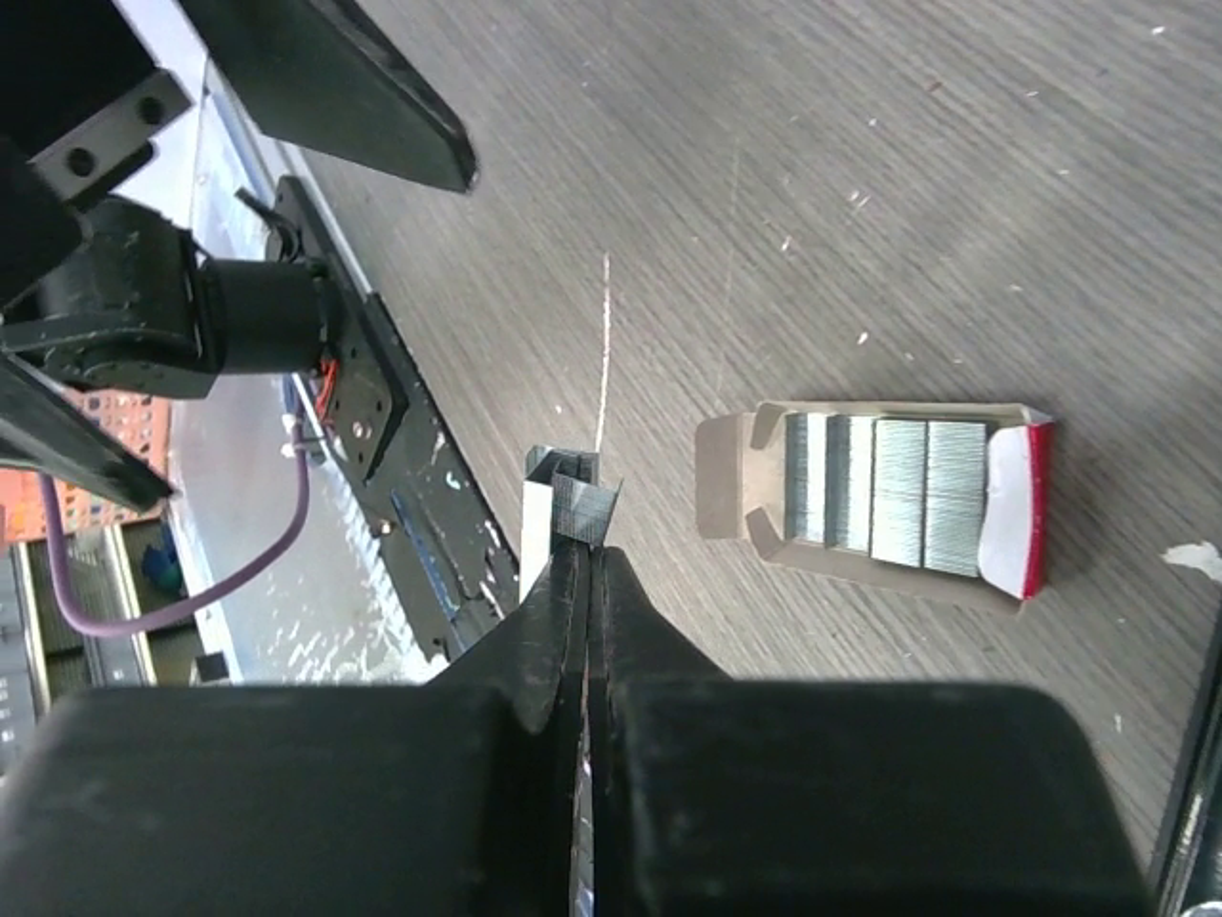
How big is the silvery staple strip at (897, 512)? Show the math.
Physical span ≈ 3.3 cm
Opposite edges: (895, 562), (901, 420)
Span in pixels = √((901 − 895)² + (562 − 420)²) = 142 px
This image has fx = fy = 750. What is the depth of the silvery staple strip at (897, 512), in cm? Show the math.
Distance = focal length × physical span / span in pixels = 750 × 3.3 / 142 = 17.4 cm
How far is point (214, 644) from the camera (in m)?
0.76
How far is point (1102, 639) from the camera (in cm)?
15.2
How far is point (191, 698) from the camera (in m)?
0.03
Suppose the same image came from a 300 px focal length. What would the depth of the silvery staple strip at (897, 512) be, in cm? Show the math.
Distance = focal length × physical span / span in pixels = 300 × 3.3 / 142 = 7.0 cm
